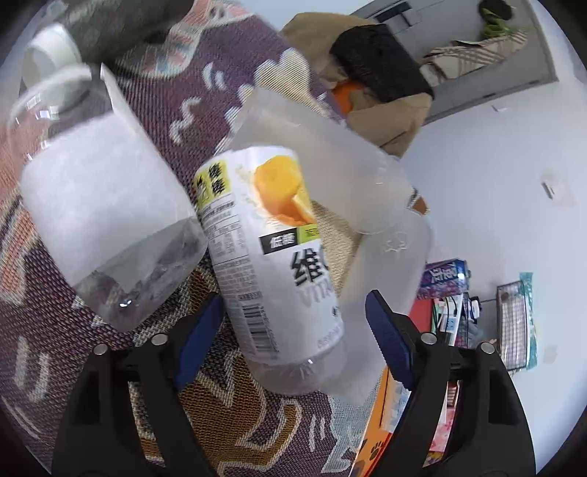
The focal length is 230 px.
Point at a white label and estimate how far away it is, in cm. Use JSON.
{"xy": [270, 264], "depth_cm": 9.6}
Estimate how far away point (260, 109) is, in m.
0.131
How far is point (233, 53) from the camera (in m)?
0.166
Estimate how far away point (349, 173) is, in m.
0.180
